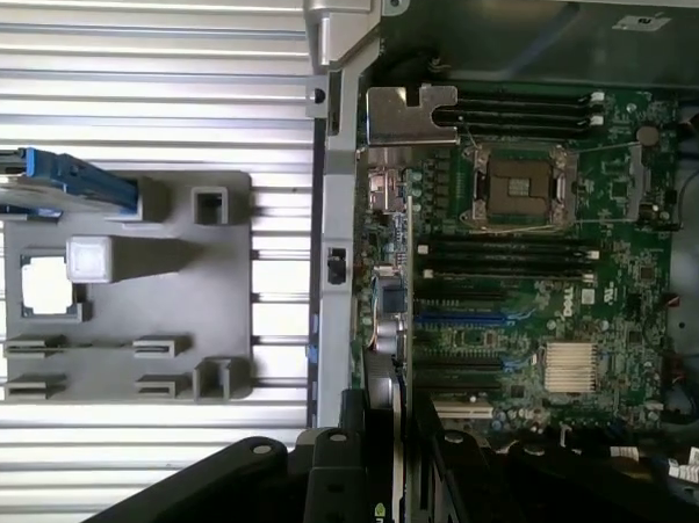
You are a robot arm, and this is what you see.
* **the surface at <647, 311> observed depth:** 40 centimetres
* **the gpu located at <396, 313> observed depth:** 15 centimetres
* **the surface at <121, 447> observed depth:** 42 centimetres
